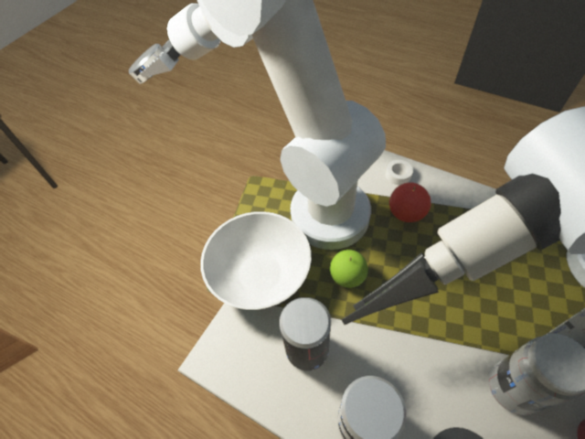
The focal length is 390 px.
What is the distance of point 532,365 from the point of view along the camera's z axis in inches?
17.49

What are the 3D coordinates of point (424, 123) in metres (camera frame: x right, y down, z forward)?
(0.705, -0.510, 2.086)

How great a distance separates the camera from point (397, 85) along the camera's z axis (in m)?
2.277

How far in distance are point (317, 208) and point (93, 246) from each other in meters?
1.446

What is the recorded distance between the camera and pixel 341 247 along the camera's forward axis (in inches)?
26.94

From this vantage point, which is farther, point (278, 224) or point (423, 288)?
point (278, 224)

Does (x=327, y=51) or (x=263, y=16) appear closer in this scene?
(x=263, y=16)

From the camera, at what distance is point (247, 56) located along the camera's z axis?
2.517m

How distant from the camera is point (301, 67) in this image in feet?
1.550

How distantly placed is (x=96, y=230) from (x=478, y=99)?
2099 mm

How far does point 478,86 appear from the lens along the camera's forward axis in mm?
2196

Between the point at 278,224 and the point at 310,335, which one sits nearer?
the point at 310,335

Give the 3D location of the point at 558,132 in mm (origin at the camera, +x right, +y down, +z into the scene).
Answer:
(257, -84, 377)

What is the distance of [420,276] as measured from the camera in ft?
1.260

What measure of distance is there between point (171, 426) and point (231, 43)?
124.5 centimetres

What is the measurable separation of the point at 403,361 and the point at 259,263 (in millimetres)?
278

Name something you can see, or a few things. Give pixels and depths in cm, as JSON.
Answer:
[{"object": "bowl", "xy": [255, 261], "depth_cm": 68.1}, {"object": "can", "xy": [371, 410], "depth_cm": 44.6}, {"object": "jar", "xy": [539, 375], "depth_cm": 43.5}]

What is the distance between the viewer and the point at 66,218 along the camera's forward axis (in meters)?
1.848
